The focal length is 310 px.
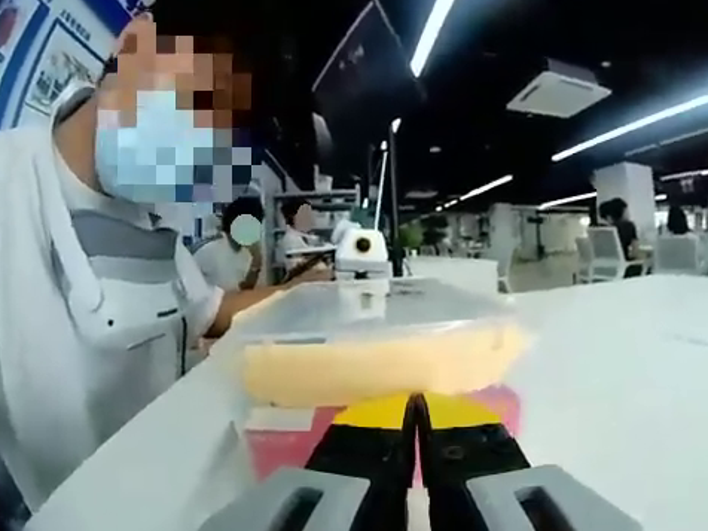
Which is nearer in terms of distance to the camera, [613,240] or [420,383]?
[420,383]

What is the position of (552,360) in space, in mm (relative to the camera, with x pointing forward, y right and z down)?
(275, 205, 105)

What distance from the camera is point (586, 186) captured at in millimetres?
4192

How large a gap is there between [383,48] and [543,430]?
90.8 cm

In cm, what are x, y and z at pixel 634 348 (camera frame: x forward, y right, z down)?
(24.0, 30.7, 10.0)

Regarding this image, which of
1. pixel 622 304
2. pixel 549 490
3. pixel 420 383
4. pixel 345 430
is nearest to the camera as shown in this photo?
pixel 549 490

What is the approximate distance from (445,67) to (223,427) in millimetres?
3420

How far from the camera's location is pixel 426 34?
194.7 centimetres

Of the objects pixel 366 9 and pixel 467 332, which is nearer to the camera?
pixel 467 332

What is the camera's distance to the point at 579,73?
2.151 metres

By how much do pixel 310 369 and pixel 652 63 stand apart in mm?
3893

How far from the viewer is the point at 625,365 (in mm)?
213

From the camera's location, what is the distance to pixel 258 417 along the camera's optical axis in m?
0.142

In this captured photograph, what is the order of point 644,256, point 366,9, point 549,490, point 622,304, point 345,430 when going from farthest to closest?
point 644,256 > point 366,9 > point 622,304 > point 345,430 > point 549,490

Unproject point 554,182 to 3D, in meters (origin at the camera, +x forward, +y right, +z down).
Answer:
(4.364, 3.289, -1.402)

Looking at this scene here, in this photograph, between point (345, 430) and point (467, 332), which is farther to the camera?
point (467, 332)

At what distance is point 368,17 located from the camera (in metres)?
0.695

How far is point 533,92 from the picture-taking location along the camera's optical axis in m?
2.604

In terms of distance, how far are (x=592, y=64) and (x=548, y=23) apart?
0.863 meters

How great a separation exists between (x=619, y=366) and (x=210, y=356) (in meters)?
0.475

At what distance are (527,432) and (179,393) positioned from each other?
0.306 m

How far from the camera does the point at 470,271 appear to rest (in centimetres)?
201.9

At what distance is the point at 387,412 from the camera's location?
9.8 cm
